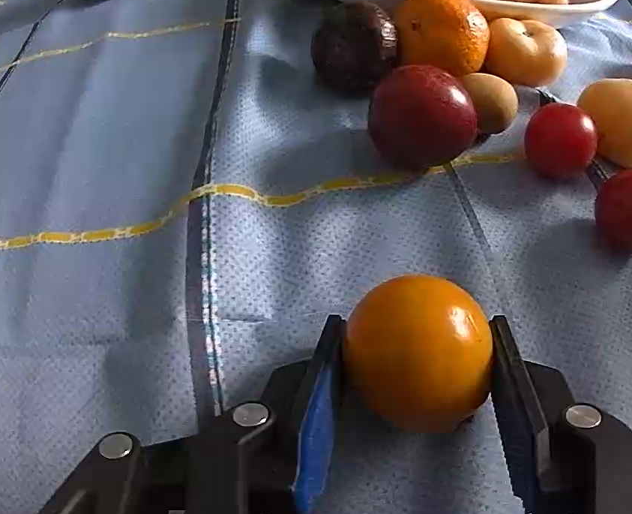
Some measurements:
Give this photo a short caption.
Gripper holding a round orange fruit
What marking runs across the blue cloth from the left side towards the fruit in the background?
A wavy yellow stripe runs across it.
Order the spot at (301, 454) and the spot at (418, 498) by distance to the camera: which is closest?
spot at (301, 454)
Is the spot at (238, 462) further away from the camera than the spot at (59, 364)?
No.
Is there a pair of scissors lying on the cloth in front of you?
No, I don't see any scissors on the cloth.
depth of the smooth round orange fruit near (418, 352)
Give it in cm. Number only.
9.3
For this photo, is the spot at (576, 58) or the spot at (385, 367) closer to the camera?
spot at (385, 367)
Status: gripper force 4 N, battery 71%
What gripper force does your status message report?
4 N
